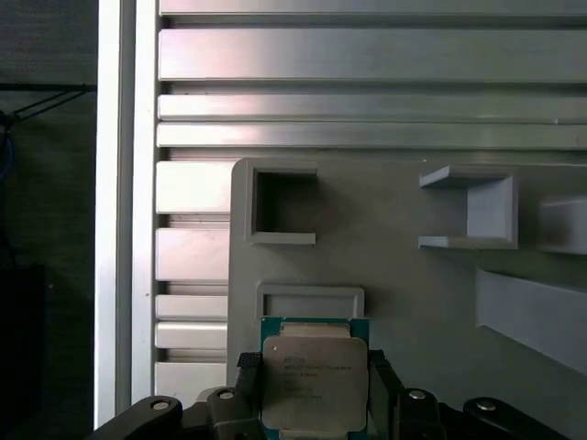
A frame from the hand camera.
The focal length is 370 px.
**Find a grey holder plate and give the pixel.**
(404, 284)

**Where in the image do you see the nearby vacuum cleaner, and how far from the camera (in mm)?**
can't see any nearby vacuum cleaner

**Point to the cpu, then give the depth in mm.**
(315, 384), 145 millimeters

**Depth reading at point (335, 176)?**
208 millimeters

